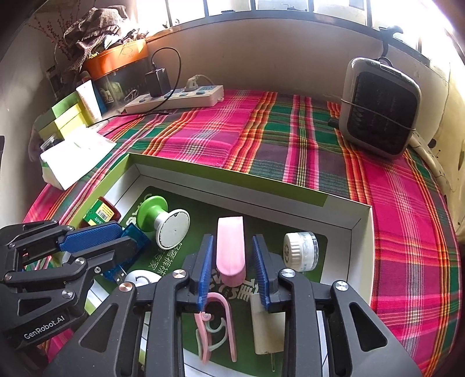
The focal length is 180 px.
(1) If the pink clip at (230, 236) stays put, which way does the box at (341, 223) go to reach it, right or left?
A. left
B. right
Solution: A
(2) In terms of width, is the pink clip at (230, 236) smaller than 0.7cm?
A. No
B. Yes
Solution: A
